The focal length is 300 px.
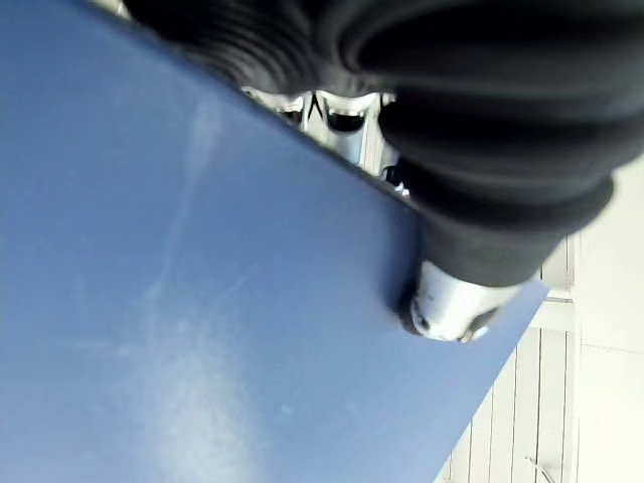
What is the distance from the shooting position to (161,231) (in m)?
0.058

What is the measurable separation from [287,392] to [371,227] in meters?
0.052

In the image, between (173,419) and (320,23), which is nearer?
(320,23)

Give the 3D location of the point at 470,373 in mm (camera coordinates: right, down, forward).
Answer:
(65, 57, 139)

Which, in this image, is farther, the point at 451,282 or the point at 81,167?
the point at 451,282

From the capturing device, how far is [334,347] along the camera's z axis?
0.090 meters

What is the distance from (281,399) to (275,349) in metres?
0.017

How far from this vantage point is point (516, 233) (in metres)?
0.061

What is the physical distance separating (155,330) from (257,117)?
1.89 inches

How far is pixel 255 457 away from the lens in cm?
8.6

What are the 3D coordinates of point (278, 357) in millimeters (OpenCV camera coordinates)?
(-14, 29, 80)

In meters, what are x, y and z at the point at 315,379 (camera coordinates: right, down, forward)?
(-0.004, 0.038, 0.089)

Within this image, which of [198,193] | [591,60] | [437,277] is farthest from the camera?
[437,277]

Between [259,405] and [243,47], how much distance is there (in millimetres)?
85

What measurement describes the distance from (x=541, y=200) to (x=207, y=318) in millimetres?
72

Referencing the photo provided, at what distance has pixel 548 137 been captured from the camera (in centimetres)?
4.7

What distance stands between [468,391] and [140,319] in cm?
14.6

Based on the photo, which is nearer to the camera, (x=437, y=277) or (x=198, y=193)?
(x=198, y=193)

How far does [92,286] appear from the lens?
0.182ft

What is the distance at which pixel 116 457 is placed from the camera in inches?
2.61

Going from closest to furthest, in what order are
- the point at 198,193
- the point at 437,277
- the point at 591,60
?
the point at 591,60, the point at 198,193, the point at 437,277

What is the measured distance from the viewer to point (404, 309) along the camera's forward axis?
9.9 cm

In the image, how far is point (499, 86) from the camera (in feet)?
0.146
